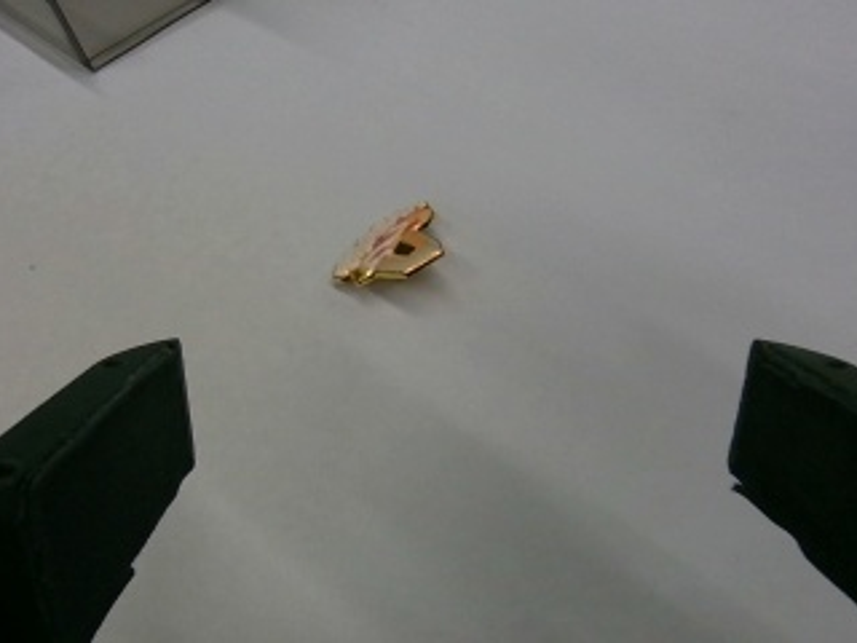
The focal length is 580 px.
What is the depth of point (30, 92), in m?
0.220
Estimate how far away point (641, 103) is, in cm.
21.3
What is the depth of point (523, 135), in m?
0.204
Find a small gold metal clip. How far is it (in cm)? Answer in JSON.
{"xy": [397, 247], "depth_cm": 16.8}
